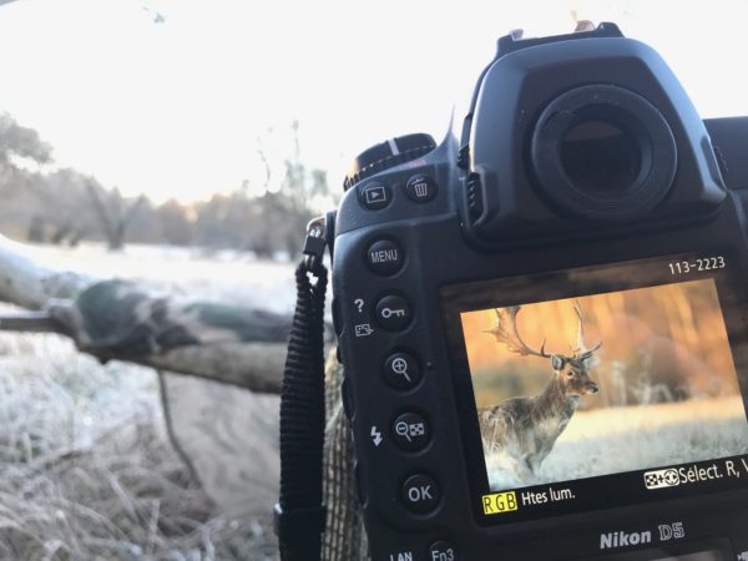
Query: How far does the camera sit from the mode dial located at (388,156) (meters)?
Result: The mode dial located at (388,156) lies at roughly 0.270m from the camera.
